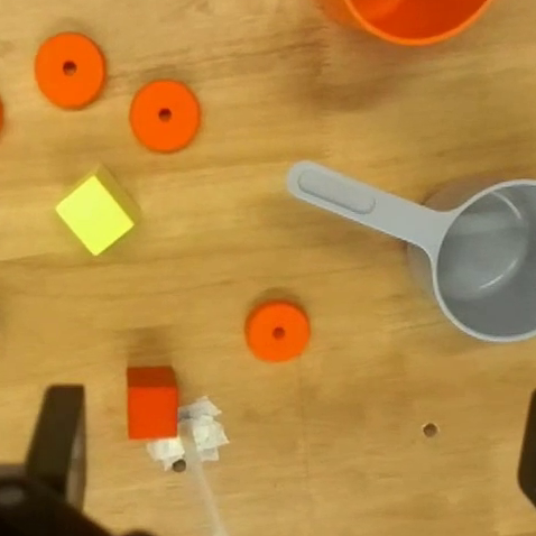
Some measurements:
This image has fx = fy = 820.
**Question:** In pixel coordinates with the origin at the top-left and y increasing downward, which has the larger y value: the yellow cube at (98,214) or the red cube at (153,407)?
[A] the red cube
[B] the yellow cube
**Answer:** A

**Question:** Suppose a sheet of paper hides the photo's right half. Would most of the yellow cube at (98,214) be hidden?
[A] yes
[B] no
**Answer:** B

